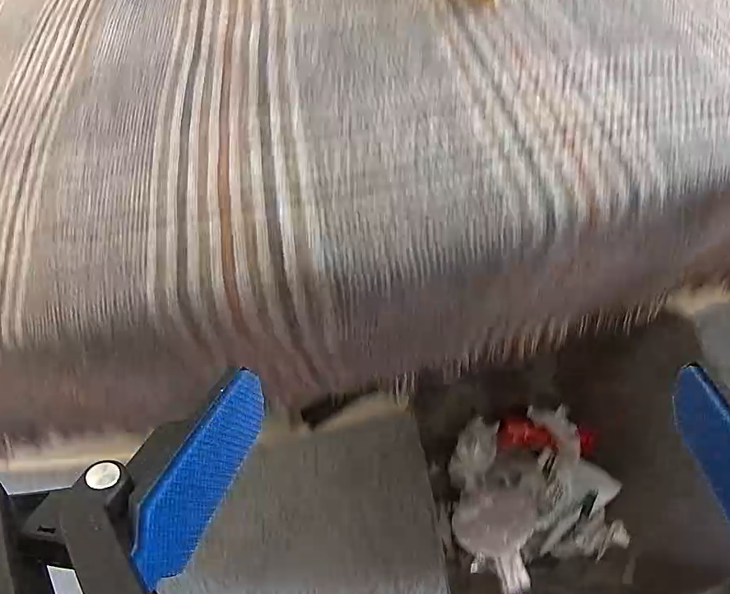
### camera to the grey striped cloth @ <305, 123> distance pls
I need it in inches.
Around 7.1 in.

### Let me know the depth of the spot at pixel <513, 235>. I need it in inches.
Around 6.3 in.

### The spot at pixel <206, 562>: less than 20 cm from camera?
No.

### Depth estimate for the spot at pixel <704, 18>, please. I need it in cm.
Around 18.7 cm.

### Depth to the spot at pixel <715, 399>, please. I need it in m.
Around 0.078 m.

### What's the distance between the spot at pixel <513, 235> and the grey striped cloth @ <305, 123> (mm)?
Around 86 mm.

